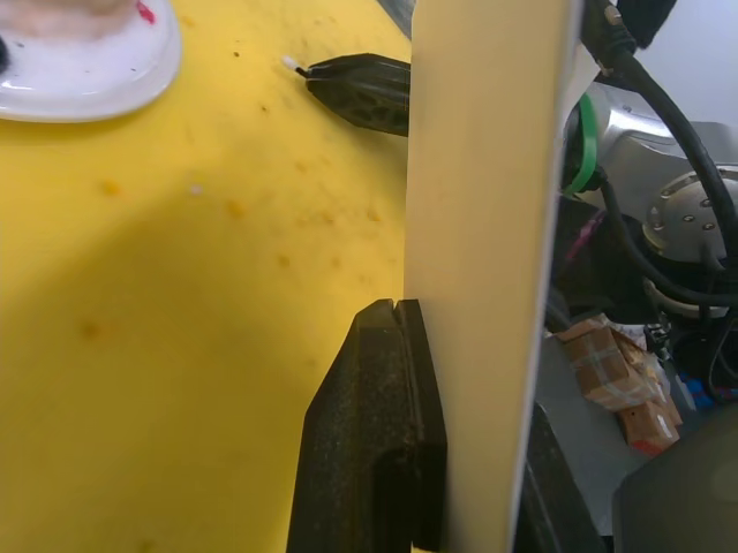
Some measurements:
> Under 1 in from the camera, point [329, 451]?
no
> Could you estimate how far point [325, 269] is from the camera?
about 172 mm
